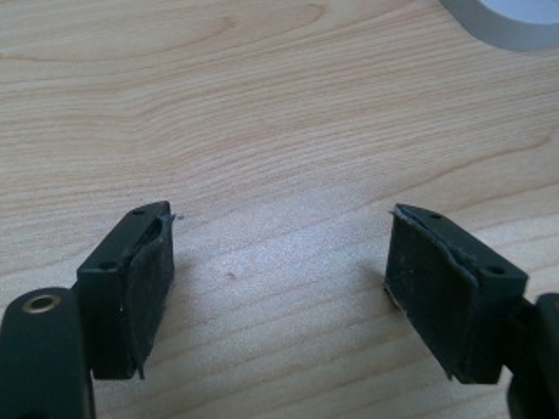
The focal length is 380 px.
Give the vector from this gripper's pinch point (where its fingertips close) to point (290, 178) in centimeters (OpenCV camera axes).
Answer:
(0.4, -1.8, 1.1)

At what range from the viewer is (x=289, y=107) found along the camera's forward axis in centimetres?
14.1

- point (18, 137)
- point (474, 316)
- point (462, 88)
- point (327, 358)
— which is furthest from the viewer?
point (462, 88)

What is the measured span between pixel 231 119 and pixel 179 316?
0.235ft

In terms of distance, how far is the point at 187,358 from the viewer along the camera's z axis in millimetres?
95

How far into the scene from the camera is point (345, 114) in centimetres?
14.1

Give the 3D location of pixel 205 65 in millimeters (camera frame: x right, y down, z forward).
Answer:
(-30, -57, 149)

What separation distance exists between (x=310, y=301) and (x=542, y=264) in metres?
0.07

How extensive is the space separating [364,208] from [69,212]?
9.2 centimetres

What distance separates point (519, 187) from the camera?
13.0cm

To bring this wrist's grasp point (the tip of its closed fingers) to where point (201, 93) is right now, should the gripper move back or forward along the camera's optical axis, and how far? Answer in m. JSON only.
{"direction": "forward", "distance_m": 0.027}

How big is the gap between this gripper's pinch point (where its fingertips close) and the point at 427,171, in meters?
0.06

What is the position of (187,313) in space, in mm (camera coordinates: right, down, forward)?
(-25, 28, 100)

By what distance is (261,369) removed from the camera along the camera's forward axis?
9.5cm

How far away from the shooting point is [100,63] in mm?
146

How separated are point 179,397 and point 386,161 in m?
0.10

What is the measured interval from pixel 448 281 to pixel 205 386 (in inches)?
2.40

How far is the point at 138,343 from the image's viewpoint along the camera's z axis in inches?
2.74

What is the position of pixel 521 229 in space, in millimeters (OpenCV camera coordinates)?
(73, 6, 122)

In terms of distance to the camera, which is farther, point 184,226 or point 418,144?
point 418,144

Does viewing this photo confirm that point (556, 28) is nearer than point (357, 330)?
No

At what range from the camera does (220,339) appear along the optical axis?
98mm

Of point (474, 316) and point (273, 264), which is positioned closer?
point (474, 316)

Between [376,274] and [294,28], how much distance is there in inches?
4.41

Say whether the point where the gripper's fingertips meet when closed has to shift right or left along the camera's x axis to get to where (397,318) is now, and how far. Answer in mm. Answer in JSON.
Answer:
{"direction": "right", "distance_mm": 32}

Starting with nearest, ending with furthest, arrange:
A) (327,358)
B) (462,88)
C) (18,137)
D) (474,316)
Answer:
1. (474,316)
2. (327,358)
3. (18,137)
4. (462,88)

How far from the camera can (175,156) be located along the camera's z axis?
0.13 metres
